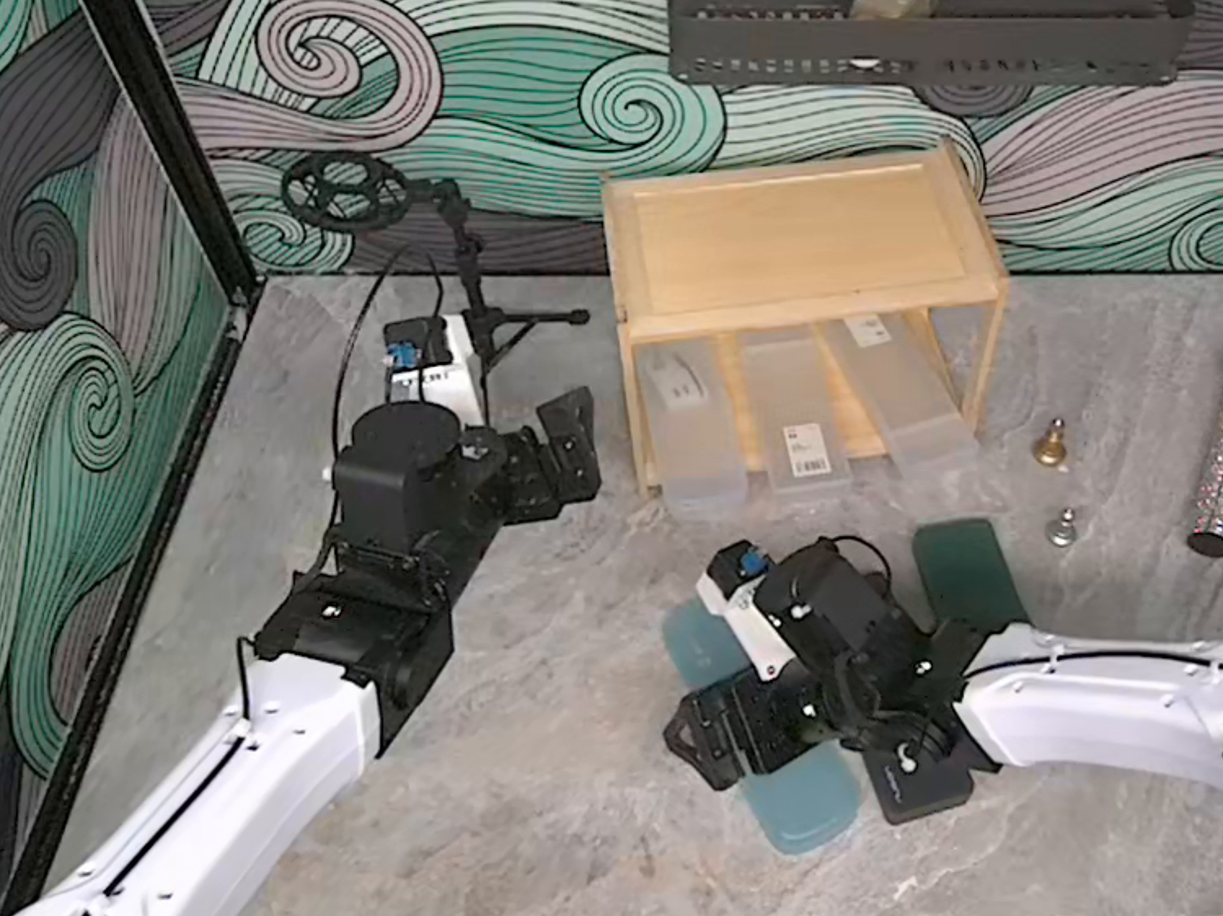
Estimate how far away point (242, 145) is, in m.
1.167
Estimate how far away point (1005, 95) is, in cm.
112.0
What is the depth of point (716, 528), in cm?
103.8
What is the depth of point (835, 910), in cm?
83.5
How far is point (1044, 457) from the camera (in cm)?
109.2
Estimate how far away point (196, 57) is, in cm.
108.0
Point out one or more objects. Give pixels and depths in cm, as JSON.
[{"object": "black mini tripod stand", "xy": [336, 189], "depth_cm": 95.0}]
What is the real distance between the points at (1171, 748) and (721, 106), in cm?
75.9
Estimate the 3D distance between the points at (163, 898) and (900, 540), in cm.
68.3
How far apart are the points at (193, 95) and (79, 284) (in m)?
0.214
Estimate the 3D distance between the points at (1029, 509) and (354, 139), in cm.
72.8
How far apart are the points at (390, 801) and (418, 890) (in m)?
0.071
